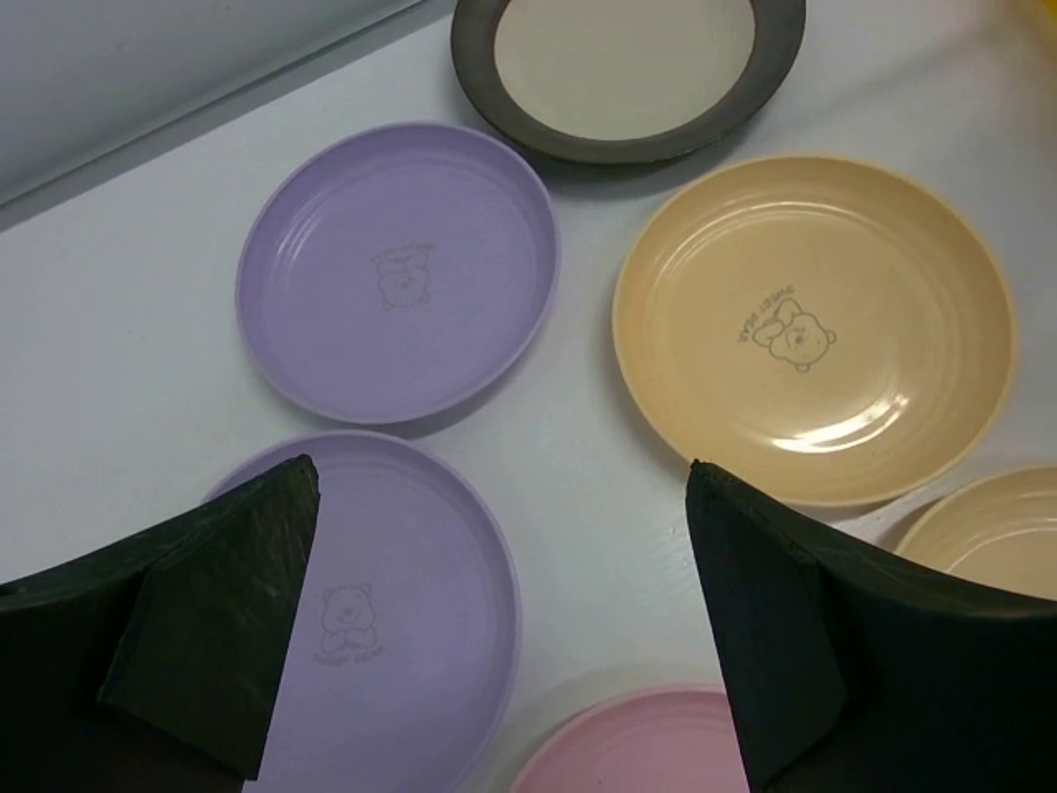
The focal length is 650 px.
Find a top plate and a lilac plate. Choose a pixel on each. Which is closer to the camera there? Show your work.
Top plate: at (816, 329), depth: about 35.3 cm
Lilac plate: at (398, 271), depth: about 39.9 cm
Compare the depths: 35.3 < 39.9
Answer: top plate
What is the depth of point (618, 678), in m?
0.316
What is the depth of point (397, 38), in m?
0.478
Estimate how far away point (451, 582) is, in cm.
34.1
